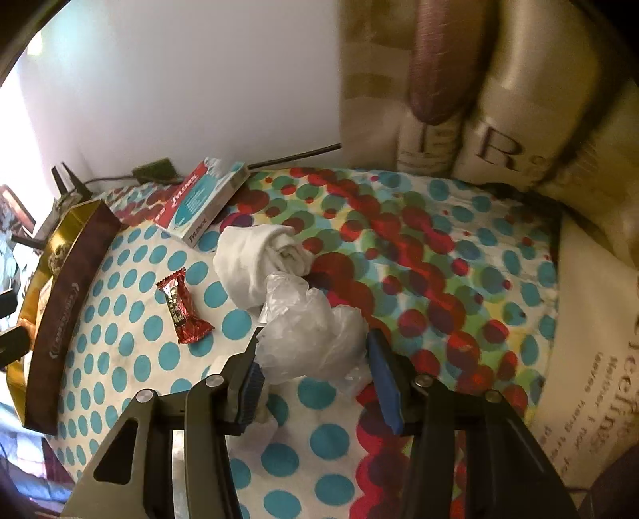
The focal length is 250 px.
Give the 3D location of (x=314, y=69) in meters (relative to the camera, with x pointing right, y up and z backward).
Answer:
(-0.004, 0.186, -0.169)

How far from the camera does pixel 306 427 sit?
128 mm

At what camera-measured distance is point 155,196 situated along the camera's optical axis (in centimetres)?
28.3

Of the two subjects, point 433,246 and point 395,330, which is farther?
point 433,246

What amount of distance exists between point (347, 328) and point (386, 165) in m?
0.194

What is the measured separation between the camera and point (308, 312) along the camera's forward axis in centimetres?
9.8

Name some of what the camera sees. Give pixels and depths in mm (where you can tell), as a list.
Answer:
- crumpled clear plastic bag (312, 339)
- printed cream bag (591, 359)
- Tylenol box (204, 200): 218 mm
- bunched white cloth (248, 260): 139 mm
- red candy bar (184, 311): 160 mm

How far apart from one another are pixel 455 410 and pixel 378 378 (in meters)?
0.037

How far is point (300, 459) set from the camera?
4.60 inches

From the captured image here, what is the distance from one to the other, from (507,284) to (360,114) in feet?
0.643

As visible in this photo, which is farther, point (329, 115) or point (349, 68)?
point (329, 115)

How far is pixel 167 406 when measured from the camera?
0.205 feet

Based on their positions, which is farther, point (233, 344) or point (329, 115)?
point (329, 115)

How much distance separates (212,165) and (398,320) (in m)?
0.248

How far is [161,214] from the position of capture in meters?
0.225

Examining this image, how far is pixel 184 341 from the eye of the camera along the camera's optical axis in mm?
161

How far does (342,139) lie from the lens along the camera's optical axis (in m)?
0.216

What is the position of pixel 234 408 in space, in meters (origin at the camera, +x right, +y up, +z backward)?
(-0.026, -0.042, -0.064)
